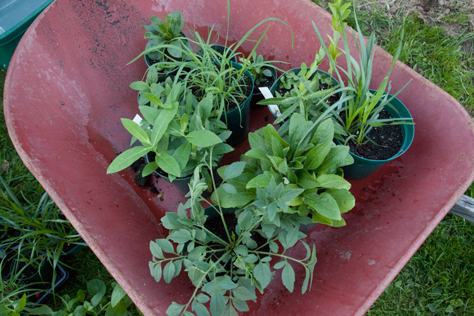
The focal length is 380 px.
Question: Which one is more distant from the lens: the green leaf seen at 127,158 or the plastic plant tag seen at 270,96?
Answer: the plastic plant tag

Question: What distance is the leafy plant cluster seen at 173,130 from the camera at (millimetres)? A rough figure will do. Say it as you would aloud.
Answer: six hundred fifty-five millimetres

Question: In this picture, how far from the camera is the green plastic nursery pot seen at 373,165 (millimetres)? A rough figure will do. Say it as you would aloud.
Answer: seven hundred forty-one millimetres

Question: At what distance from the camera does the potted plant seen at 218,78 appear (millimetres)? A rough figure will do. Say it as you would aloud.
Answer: seven hundred fifty-three millimetres

